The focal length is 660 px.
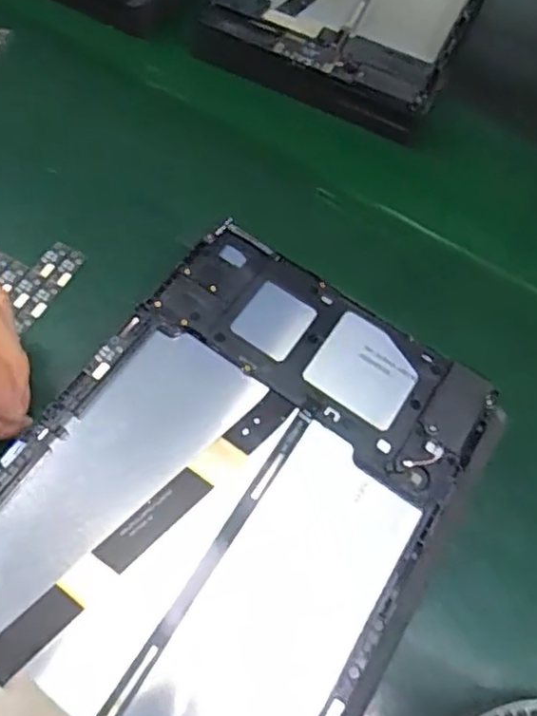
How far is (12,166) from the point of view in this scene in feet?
1.131

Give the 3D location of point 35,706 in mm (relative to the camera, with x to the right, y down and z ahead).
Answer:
(-77, 113, 227)

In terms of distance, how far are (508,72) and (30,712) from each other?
0.453 m

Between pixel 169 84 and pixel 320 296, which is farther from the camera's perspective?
pixel 169 84

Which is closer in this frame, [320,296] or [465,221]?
[320,296]

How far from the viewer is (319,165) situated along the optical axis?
0.366 m

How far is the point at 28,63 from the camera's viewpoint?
0.363m

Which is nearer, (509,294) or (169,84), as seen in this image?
(509,294)

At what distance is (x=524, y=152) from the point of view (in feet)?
1.335

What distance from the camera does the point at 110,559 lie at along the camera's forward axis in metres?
0.248

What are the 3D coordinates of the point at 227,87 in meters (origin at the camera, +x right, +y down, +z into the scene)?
(-0.025, -0.165, 0.387)

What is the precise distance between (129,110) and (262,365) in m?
0.186

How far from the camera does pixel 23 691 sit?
0.748ft

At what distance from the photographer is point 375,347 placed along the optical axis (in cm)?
29.6

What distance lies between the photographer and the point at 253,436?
0.273 metres

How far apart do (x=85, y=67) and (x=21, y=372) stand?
0.207 meters

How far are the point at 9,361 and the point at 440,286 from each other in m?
0.207

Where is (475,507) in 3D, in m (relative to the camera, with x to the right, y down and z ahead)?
(0.091, 0.065, 0.306)

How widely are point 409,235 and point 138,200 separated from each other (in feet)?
0.484

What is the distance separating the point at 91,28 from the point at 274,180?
159 millimetres

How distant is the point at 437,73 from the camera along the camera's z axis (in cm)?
38.7

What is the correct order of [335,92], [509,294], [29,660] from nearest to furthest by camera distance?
[29,660]
[509,294]
[335,92]

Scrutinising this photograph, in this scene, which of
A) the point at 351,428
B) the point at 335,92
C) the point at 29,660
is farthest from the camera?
the point at 335,92
